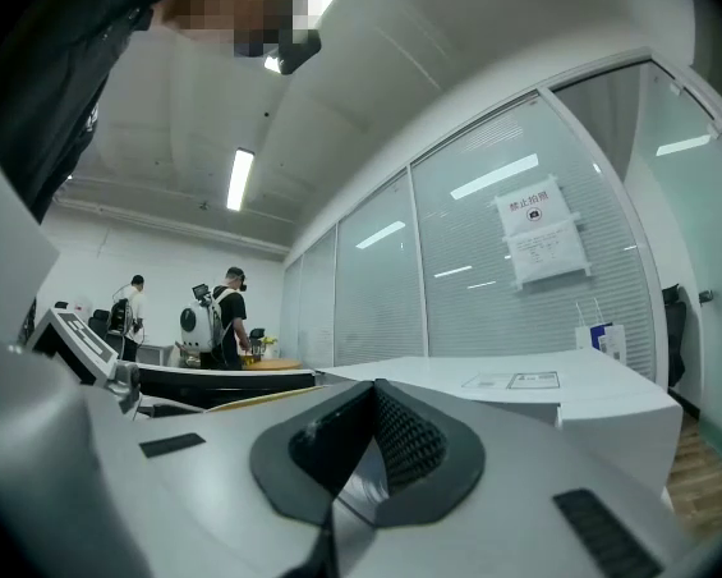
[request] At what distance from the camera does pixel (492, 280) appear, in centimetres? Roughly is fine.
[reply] ~80 cm
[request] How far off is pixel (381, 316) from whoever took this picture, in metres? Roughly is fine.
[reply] ~1.37 m
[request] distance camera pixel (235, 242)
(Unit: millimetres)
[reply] ~3174 mm
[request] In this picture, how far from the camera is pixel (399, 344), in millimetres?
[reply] ~1202 mm
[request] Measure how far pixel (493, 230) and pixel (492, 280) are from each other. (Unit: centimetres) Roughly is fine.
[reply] ~25 cm
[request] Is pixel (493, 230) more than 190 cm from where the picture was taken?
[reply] no
